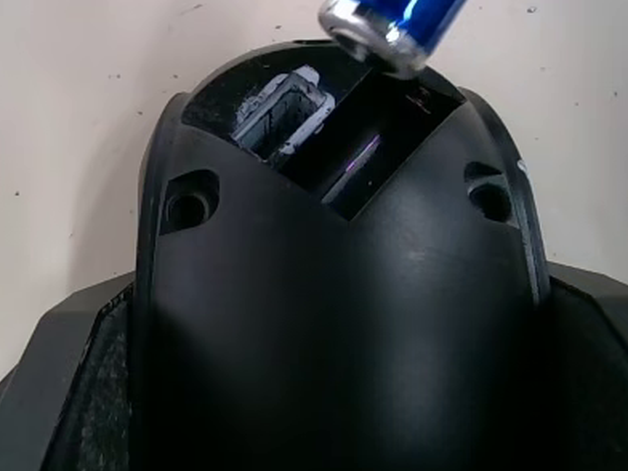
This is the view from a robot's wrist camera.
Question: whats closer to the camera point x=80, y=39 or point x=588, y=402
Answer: Looking at point x=80, y=39 and point x=588, y=402, what sits nearer the lens is point x=588, y=402.

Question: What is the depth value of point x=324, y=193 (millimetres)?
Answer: The range from the camera to point x=324, y=193 is 84 mm.

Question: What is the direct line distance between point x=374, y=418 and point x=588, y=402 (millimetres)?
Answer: Point x=374, y=418 and point x=588, y=402 sit about 25 mm from each other.

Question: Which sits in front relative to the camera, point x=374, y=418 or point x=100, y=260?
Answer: Between point x=374, y=418 and point x=100, y=260, the one that comes first in depth is point x=374, y=418.

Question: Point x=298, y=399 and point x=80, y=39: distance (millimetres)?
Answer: Point x=80, y=39 lies at a distance from point x=298, y=399 of about 85 mm.

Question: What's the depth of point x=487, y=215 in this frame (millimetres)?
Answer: Point x=487, y=215 appears at a camera distance of 90 mm.

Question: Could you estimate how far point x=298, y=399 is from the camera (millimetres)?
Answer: The distance between the lens and point x=298, y=399 is 75 mm.

